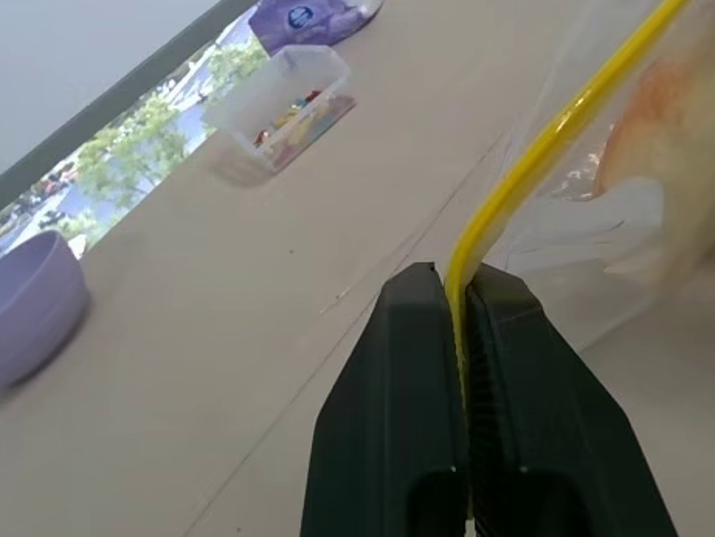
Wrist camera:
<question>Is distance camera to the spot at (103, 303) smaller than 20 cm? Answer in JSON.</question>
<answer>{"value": false}</answer>
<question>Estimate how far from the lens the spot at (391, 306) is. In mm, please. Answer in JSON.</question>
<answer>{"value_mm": 78}</answer>
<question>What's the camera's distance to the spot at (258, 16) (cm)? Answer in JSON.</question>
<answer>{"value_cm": 48.9}</answer>
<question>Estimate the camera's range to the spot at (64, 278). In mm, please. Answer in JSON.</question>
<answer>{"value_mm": 422}</answer>
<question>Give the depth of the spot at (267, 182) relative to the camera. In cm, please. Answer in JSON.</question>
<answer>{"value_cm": 42.9}</answer>
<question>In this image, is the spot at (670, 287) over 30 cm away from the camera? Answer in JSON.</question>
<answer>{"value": false}</answer>
